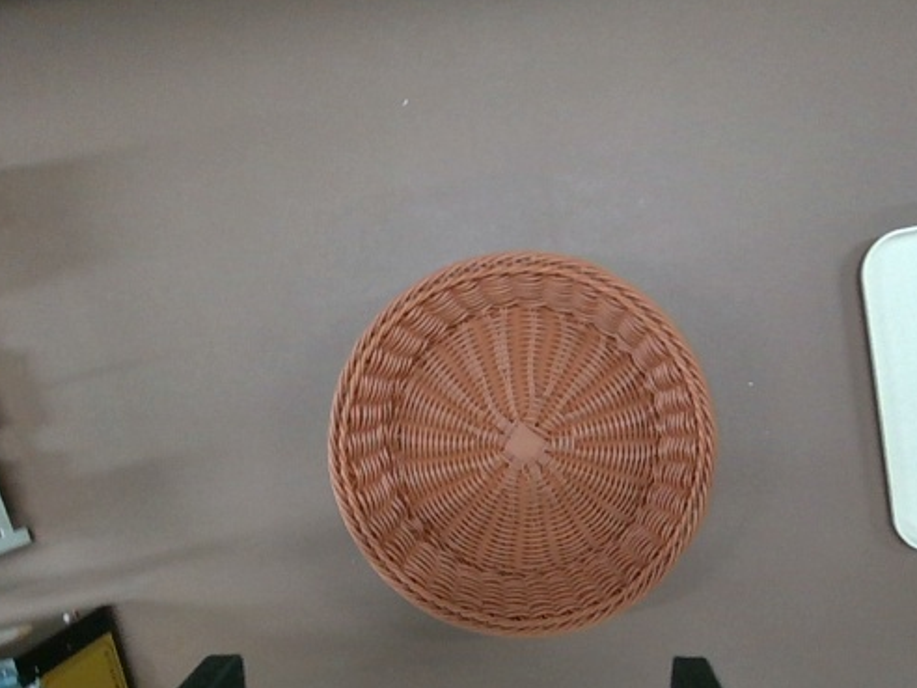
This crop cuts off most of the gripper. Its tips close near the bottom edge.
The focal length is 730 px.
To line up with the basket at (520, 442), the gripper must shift right.
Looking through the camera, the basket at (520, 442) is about 58cm away.
